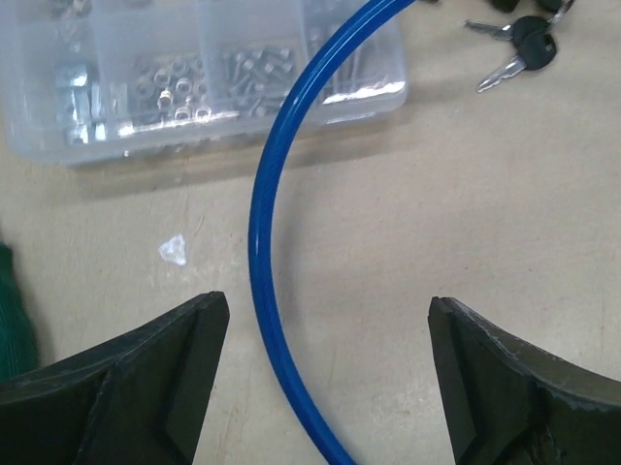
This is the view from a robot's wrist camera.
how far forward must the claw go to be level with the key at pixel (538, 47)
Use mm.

173 millimeters

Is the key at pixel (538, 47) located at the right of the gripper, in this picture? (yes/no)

Yes

